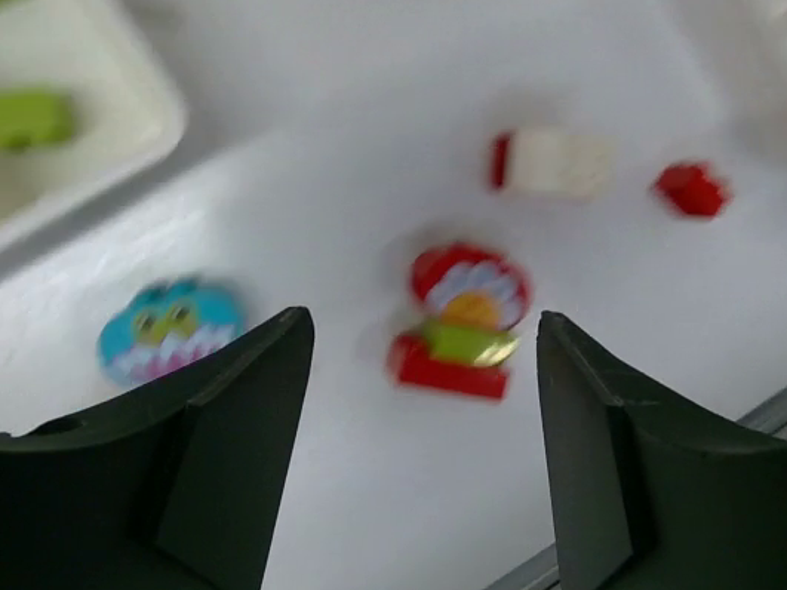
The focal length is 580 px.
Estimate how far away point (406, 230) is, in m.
0.320
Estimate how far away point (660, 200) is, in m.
0.361
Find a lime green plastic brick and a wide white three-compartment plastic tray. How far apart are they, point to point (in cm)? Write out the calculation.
Lime green plastic brick: pixel (5, 119), depth ≈ 25.0 cm
Wide white three-compartment plastic tray: pixel (64, 37), depth ≈ 26.1 cm
Offset across the image ≈ 4.4 cm
Depth offset = 26.1 − 25.0 = 1.1 cm
Total distance = √(offset across the image² + depth offset²) = √(4.4² + 1.1²) = 4.5 cm
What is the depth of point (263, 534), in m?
0.111
